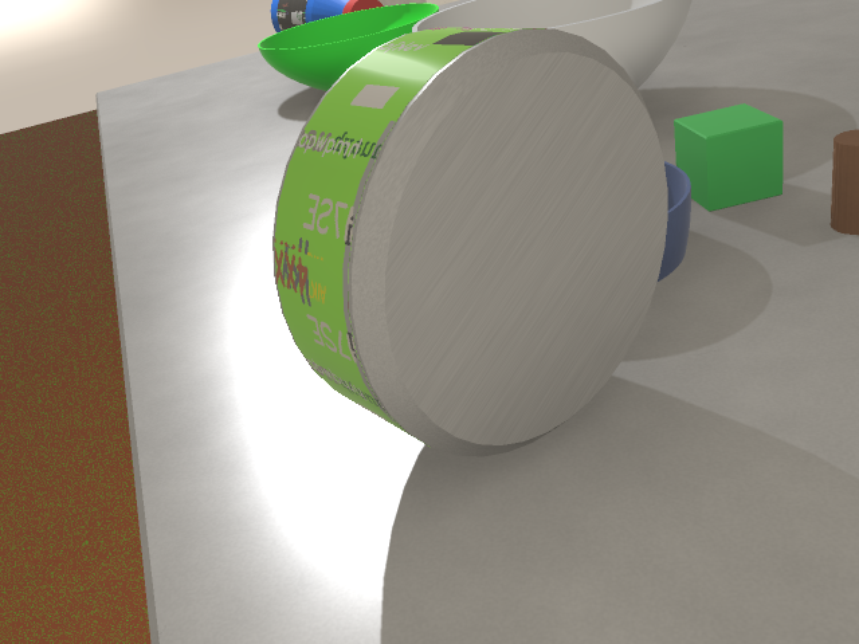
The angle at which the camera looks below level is 28°.
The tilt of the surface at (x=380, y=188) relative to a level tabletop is 63°.
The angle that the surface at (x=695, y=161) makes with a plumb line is 0°.
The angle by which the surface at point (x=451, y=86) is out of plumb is 42°.
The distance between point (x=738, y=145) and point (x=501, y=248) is 142 millimeters.
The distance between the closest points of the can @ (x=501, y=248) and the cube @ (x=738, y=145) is 74 millimeters.
